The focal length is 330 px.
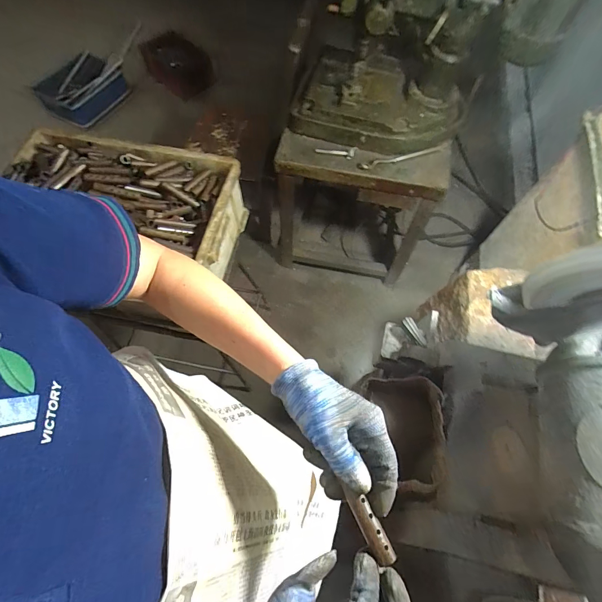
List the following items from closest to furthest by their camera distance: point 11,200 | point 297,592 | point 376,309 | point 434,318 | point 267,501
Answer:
point 11,200 → point 297,592 → point 267,501 → point 434,318 → point 376,309

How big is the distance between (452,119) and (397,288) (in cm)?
74.6

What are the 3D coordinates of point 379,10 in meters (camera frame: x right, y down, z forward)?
(0.181, -0.669, 0.771)

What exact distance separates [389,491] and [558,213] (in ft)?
3.212

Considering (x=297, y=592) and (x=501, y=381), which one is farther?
(x=501, y=381)

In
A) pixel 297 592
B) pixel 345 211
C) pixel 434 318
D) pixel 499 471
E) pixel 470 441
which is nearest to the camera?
pixel 297 592

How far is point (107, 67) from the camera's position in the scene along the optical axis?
6.300ft

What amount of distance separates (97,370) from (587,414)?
0.457 m

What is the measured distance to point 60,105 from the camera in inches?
77.43

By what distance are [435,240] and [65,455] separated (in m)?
1.771

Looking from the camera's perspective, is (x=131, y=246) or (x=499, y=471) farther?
(x=499, y=471)

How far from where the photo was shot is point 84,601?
17.3 centimetres

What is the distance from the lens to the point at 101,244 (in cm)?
27.2

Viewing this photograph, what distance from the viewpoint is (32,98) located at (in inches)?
77.67

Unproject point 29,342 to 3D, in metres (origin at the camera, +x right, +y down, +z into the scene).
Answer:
(-0.148, 0.023, 0.182)

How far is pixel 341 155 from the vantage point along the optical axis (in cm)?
100.9

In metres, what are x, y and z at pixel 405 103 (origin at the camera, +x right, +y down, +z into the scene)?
(0.304, -0.573, 0.973)

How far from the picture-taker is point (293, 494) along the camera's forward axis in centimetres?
48.4

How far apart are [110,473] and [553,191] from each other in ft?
3.853

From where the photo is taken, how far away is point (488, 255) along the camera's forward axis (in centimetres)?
128.7

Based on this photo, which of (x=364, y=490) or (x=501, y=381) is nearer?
(x=364, y=490)

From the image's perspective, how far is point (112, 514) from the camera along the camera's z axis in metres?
0.204

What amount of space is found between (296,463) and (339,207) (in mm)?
1432
